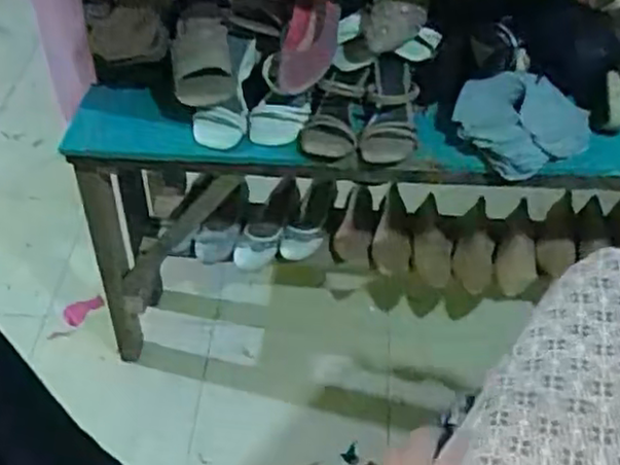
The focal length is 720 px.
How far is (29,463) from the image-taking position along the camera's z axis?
13.83 inches

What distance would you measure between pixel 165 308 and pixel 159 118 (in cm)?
61.5

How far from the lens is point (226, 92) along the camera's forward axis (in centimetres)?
110.5

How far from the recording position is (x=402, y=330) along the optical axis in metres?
1.66

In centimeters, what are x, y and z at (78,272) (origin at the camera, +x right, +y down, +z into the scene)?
(-57.5, 9.8, 177.6)

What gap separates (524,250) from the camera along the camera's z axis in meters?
1.49

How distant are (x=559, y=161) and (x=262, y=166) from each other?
0.46 meters

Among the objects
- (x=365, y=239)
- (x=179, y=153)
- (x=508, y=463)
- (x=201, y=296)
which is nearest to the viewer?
(x=508, y=463)

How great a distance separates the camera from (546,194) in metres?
1.53

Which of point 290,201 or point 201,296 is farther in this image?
point 201,296

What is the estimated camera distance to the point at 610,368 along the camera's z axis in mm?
671

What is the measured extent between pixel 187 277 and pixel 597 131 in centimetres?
103.4

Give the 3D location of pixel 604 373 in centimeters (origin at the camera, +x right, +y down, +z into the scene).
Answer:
(27.1, 13.1, 66.8)

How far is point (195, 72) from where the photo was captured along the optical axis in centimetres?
110.4

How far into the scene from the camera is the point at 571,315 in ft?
2.48

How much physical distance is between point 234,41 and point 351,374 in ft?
2.58

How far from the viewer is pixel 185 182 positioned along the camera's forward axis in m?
1.60

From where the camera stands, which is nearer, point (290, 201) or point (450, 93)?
point (450, 93)

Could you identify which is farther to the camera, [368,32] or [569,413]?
[368,32]

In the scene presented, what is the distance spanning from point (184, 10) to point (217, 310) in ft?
2.43

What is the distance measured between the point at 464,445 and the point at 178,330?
1.11 metres

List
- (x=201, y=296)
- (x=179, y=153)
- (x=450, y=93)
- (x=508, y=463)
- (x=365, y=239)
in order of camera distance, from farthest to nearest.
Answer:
(x=201, y=296), (x=365, y=239), (x=450, y=93), (x=179, y=153), (x=508, y=463)

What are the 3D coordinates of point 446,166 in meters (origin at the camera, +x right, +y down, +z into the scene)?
(0.210, -0.101, 1.120)
